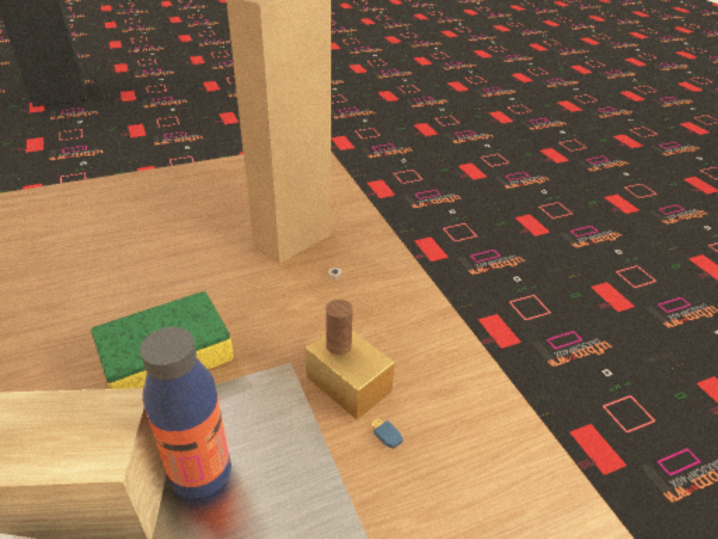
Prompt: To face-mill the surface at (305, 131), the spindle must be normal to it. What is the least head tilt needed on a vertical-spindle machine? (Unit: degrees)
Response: 90°.

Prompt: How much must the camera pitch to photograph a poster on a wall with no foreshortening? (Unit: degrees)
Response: 39°.

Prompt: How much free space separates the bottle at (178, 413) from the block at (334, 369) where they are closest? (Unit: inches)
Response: 4 inches.

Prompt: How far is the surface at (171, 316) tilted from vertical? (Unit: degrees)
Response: 90°.

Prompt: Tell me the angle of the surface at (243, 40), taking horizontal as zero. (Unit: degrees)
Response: 90°.

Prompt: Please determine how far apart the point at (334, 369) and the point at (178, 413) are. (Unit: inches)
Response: 5 inches.

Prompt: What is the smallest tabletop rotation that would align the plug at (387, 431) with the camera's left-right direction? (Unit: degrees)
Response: 50°.

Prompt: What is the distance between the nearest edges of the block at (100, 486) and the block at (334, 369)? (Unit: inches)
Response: 5 inches.

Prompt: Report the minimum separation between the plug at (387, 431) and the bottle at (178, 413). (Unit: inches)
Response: 4 inches.

